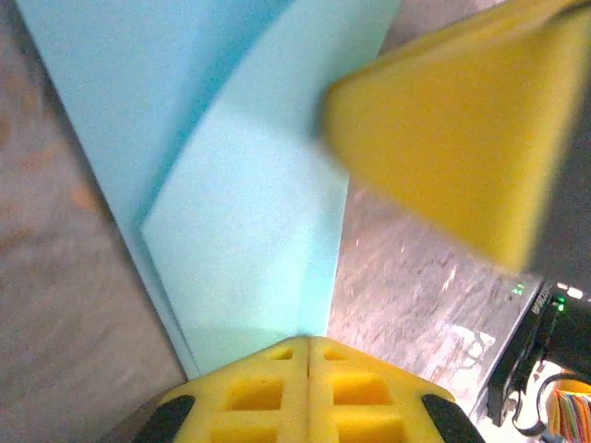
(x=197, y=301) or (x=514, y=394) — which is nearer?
(x=197, y=301)

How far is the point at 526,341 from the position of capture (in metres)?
0.28

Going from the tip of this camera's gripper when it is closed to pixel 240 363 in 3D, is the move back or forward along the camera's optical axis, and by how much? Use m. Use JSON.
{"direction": "back", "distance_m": 0.017}

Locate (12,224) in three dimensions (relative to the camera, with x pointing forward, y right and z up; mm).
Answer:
(45, -36, 0)

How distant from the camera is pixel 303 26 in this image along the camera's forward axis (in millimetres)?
67

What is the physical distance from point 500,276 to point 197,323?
0.652ft

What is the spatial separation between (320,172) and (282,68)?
24 mm

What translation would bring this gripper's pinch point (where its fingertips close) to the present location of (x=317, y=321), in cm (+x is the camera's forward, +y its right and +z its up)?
(0.2, 0.3, 0.9)

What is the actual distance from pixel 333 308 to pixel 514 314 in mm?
231

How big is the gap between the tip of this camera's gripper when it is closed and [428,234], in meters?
0.07

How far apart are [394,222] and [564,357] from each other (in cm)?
28.8

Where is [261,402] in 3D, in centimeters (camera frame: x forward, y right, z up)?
(7.3, -0.8, -3.6)

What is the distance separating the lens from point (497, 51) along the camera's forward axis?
4.5cm

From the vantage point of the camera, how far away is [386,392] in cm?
6.6

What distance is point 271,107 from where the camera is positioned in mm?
67

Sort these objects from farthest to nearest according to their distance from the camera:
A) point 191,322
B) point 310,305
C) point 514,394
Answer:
point 514,394, point 310,305, point 191,322

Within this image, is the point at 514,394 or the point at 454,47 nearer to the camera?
the point at 454,47

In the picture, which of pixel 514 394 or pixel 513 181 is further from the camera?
pixel 514 394

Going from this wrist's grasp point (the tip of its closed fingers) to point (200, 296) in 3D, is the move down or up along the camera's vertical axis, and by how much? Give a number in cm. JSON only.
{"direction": "up", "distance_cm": 2.1}

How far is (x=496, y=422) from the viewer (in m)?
0.30

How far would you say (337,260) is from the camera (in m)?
0.10

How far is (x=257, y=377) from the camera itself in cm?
7.1

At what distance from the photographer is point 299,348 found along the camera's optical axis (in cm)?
8.3

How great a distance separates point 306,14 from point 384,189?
36 mm

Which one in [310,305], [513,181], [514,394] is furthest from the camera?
[514,394]

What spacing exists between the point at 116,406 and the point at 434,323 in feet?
0.43

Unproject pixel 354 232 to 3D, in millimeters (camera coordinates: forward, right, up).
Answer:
(97, 14, -3)
